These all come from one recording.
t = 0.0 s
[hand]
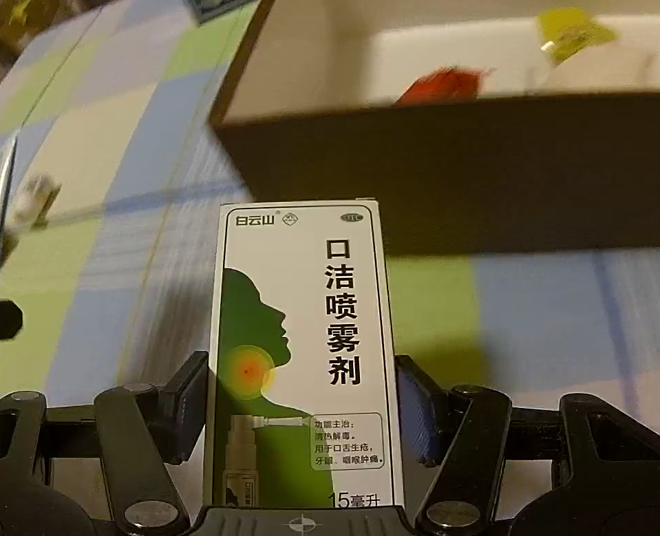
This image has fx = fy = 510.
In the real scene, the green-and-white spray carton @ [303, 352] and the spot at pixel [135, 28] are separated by 24.9 in, point to point.
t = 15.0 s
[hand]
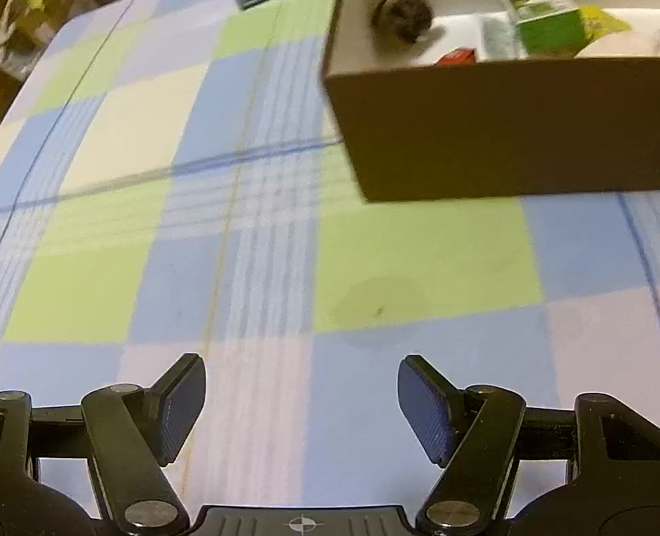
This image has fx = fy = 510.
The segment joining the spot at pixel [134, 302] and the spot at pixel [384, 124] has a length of 9.2 in.
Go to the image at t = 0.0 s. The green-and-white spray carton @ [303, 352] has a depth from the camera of 5.4 in.
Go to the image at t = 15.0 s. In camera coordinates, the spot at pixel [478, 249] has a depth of 13.2 in.
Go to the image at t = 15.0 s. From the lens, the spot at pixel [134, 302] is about 15.2 in away.
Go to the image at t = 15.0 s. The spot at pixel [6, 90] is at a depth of 46.6 in.
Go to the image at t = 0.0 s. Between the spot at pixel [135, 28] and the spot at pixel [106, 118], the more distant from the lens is the spot at pixel [135, 28].
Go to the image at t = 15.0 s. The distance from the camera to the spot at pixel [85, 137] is 21.3 in.
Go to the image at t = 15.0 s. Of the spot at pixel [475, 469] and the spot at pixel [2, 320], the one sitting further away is the spot at pixel [2, 320].
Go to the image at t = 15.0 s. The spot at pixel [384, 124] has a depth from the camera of 12.2 in.
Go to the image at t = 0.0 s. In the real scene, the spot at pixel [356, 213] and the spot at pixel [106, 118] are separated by 17.5 in, point to point.
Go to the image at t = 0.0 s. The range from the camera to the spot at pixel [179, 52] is 20.8 in.
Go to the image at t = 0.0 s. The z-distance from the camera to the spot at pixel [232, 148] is 9.7 in.
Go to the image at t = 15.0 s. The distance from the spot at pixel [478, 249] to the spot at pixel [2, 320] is 16.5 in.
